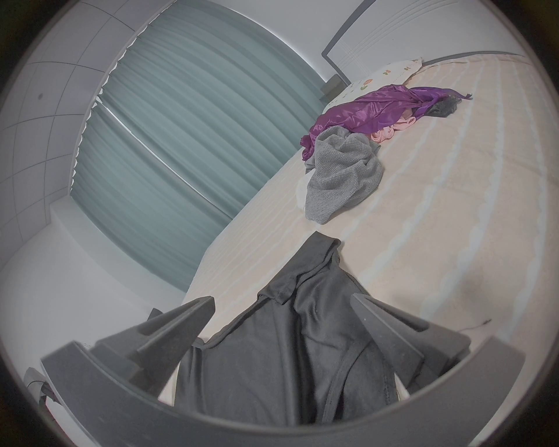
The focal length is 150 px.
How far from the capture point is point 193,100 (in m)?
1.046

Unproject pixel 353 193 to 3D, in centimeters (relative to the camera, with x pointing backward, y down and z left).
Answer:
(-22.6, -4.9, -12.1)

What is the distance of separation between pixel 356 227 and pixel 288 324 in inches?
6.77

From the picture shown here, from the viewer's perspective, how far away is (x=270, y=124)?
1.254 meters

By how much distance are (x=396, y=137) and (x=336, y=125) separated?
0.500 feet

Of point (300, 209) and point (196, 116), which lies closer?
point (300, 209)

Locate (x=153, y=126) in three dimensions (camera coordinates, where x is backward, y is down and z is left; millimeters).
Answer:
(-1071, -985, 1272)

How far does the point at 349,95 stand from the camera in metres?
0.589

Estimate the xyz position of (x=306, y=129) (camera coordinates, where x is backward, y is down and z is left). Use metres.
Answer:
(-1.324, -0.926, -0.272)

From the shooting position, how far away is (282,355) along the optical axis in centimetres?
14.3

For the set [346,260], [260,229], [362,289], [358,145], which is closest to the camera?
[362,289]

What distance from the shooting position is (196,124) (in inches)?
45.49

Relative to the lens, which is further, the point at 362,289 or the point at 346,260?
the point at 346,260

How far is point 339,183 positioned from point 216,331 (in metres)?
0.436

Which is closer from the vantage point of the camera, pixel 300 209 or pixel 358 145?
pixel 358 145

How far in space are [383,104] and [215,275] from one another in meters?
0.831

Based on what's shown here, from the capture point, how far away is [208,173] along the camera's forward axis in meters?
1.377

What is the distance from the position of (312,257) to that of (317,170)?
164 millimetres

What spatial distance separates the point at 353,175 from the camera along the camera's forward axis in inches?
8.62

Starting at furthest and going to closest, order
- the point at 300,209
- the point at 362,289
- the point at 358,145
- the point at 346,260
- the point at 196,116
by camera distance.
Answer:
the point at 196,116 > the point at 300,209 > the point at 358,145 > the point at 346,260 > the point at 362,289

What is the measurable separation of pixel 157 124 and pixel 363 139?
180.2 cm

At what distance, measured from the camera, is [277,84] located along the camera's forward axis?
1090 mm

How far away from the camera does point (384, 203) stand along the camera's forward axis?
200mm
